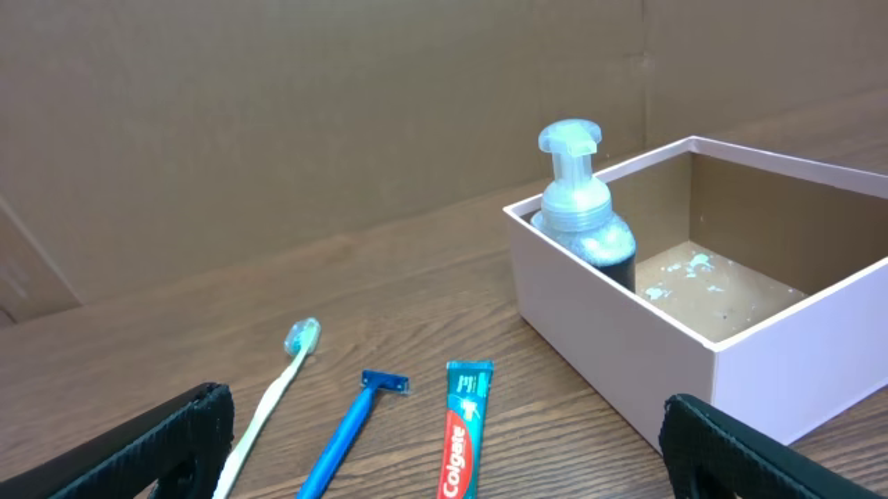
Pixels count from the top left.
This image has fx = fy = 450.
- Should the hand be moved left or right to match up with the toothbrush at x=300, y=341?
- Left
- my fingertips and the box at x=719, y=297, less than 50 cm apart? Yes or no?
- Yes
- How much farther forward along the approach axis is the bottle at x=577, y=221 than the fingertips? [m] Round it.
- 0.18 m
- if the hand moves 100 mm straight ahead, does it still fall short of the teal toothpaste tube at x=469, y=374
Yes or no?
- Yes
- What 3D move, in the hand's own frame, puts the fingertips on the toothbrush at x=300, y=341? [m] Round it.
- 0.13 m left / 0.18 m down / 0.26 m forward
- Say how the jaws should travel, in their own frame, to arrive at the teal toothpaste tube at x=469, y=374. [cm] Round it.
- 2 cm right / 16 cm down / 19 cm forward
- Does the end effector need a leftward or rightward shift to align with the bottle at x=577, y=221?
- Right
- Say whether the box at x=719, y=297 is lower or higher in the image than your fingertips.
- Higher
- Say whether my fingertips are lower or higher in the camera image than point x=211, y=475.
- Higher
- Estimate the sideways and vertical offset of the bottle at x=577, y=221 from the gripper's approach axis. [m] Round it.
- 0.08 m right / 0.03 m down
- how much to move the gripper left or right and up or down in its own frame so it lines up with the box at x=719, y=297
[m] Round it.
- 0.22 m right / 0.12 m down
